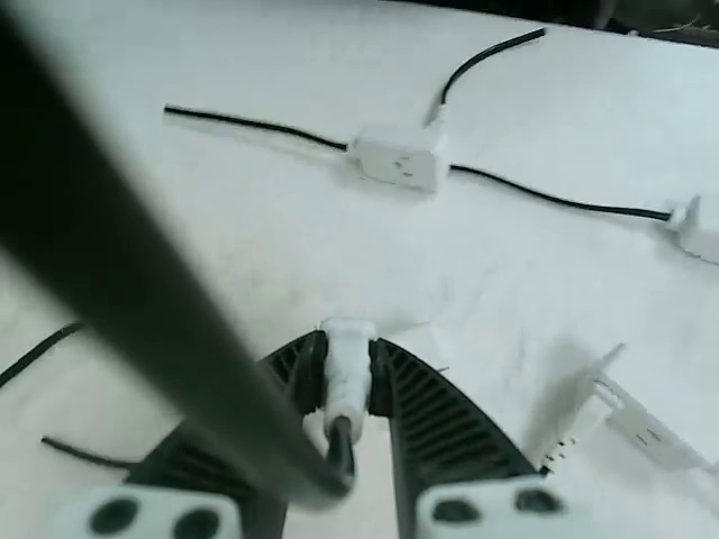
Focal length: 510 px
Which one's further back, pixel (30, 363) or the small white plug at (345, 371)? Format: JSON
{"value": "pixel (30, 363)"}

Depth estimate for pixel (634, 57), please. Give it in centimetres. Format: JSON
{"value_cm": 32.7}

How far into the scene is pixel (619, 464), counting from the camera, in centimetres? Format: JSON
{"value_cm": 20.8}

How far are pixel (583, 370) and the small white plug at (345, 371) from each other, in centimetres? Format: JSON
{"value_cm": 15.5}

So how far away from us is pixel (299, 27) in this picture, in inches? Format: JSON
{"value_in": 14.6}

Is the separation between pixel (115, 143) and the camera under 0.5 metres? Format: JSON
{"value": true}

